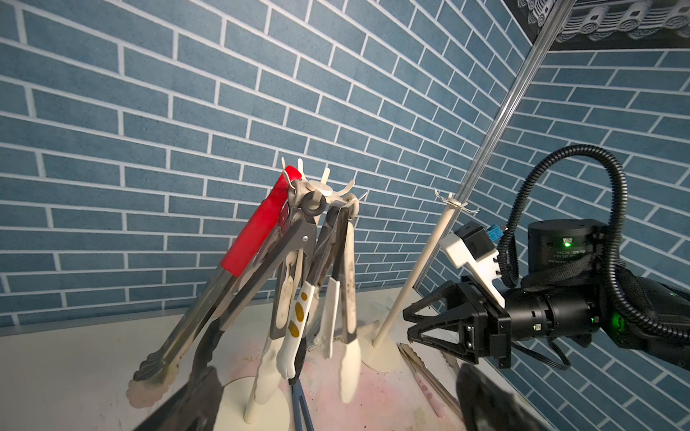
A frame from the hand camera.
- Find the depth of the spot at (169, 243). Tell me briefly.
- Roughly 510 millimeters from the viewpoint.
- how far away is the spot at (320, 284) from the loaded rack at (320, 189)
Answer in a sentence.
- They're about 90 millimeters apart.
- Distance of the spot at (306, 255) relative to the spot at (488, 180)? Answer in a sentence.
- It comes to 840 millimeters.
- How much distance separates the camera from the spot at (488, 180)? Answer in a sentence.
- It's 837 millimeters away.
